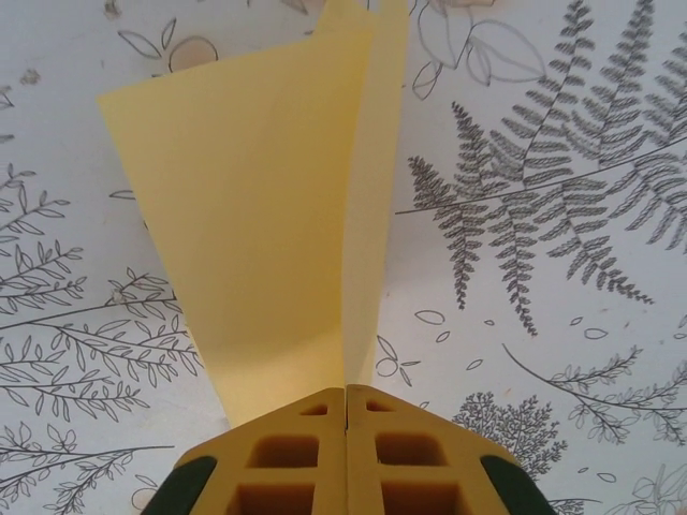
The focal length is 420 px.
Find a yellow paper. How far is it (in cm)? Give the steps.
Position in the image: (239, 147)
Edges: (250, 55), (369, 345)
Apparent span = sqrt((369 - 250)**2 + (345 - 55)**2) = 313 px
Physical span ~ 8.6 cm
Distance = focal length * physical span / apparent span = 420 * 8.6 / 313 = 11.5 cm
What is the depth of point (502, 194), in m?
0.128
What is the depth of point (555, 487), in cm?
15.4
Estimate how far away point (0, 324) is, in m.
0.114
